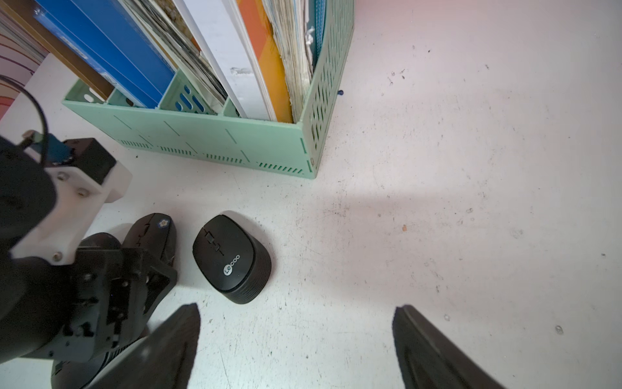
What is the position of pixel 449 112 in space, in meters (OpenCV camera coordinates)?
(0.165, -0.091, 0.268)

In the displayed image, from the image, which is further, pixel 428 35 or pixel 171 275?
pixel 428 35

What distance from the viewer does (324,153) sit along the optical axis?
10.80 inches

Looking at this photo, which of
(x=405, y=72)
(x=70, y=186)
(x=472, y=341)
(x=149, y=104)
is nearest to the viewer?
(x=70, y=186)

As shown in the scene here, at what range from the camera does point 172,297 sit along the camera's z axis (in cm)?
23.8

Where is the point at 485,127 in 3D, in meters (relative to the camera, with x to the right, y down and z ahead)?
(0.195, -0.071, 0.254)

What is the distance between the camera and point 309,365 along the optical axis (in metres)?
0.195

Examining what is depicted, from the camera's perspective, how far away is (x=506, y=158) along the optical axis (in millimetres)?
237

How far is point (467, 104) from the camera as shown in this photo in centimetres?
26.9

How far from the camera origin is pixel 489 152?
242 mm

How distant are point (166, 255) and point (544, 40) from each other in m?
0.515

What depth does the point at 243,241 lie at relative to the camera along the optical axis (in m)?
0.218

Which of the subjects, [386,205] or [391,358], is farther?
[386,205]

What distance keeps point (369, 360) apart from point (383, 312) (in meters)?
0.039

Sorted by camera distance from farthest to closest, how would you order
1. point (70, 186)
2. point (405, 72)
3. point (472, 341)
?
1. point (405, 72)
2. point (472, 341)
3. point (70, 186)

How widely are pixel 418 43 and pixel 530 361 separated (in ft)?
1.151

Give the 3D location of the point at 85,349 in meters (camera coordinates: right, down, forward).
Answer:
(-0.154, 0.099, 0.141)

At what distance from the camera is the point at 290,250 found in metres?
0.236

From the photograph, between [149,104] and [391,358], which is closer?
[391,358]

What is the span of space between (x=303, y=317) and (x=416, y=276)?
11.3 cm

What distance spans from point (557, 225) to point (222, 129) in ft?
1.064

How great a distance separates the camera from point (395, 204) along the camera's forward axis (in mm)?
237

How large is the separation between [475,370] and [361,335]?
153 millimetres
